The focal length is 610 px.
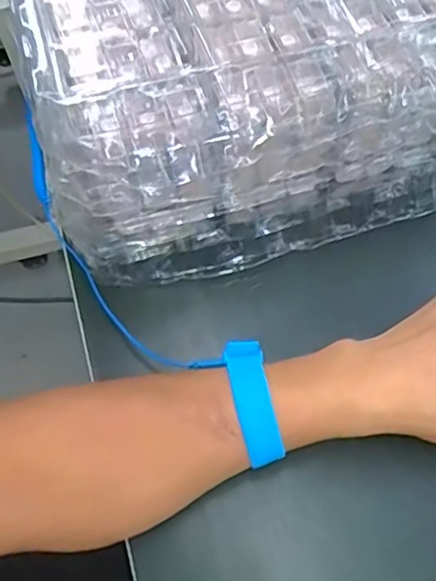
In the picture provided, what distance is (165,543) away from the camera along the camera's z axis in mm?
358

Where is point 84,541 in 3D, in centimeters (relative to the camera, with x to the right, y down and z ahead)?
(-7.0, 13.1, 34.2)

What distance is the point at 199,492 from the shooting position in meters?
0.349

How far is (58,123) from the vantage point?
0.988ft

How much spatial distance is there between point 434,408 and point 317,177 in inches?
6.68

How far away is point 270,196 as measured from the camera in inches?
16.23

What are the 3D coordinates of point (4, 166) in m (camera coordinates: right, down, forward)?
(-0.499, -0.297, 1.454)

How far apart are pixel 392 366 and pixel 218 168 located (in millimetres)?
151

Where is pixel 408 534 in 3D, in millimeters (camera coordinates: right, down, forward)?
(110, 138, 359)

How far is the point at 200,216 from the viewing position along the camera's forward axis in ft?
1.282

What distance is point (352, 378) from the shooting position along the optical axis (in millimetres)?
335

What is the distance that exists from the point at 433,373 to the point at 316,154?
0.154m

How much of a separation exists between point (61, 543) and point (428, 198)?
324mm

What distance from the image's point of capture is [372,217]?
44.7 cm

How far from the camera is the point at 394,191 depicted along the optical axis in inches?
16.67

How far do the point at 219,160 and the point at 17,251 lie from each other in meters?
0.857

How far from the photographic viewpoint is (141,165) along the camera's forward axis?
33.9 centimetres

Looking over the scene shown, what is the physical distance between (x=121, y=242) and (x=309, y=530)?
0.677ft
